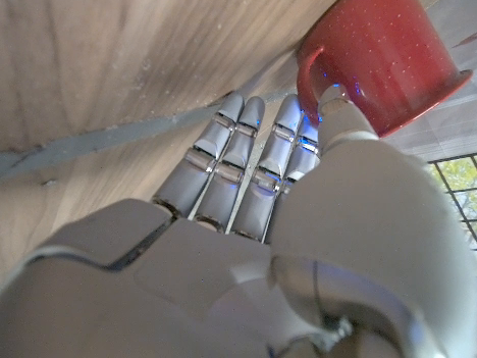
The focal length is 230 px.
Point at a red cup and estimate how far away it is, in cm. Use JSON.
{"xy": [373, 51], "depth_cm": 12.7}
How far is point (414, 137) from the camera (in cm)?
47.0
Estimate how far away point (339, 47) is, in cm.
13.3
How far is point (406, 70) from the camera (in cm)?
12.6
